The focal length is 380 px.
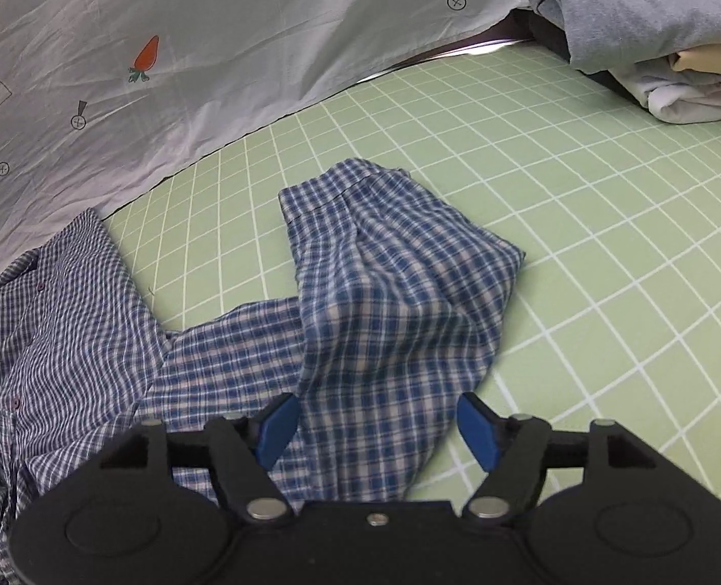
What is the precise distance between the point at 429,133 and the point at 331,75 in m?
0.218

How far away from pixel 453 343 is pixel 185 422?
0.572 ft

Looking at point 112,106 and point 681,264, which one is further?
point 112,106

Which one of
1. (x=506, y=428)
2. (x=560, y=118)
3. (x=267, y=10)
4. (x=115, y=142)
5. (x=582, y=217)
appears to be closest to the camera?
(x=506, y=428)

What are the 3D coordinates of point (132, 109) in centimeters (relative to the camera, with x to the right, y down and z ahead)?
(-33.2, -26.5, 43.0)

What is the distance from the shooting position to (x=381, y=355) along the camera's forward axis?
18.5cm

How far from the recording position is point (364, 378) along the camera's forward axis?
185 mm

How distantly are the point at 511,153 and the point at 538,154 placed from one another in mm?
25

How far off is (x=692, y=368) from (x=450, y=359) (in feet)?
0.485

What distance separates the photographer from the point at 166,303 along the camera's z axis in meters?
0.312

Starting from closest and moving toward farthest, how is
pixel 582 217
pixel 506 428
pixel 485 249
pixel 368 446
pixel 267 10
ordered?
pixel 506 428
pixel 368 446
pixel 485 249
pixel 582 217
pixel 267 10

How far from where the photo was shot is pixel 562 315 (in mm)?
201

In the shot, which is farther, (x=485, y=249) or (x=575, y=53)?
(x=575, y=53)

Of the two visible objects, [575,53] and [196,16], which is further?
[196,16]

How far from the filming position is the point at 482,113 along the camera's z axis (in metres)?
0.364

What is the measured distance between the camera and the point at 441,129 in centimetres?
35.9

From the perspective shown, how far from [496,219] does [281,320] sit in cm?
16.7

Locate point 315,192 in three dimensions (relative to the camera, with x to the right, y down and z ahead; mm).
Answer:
(-36, -80, 294)

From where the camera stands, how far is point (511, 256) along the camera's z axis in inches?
8.16

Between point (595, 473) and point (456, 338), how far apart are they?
0.137m

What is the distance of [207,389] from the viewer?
0.230 meters

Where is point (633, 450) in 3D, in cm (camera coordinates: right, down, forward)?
(6.3, 3.7, 6.6)

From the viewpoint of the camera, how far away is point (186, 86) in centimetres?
44.1
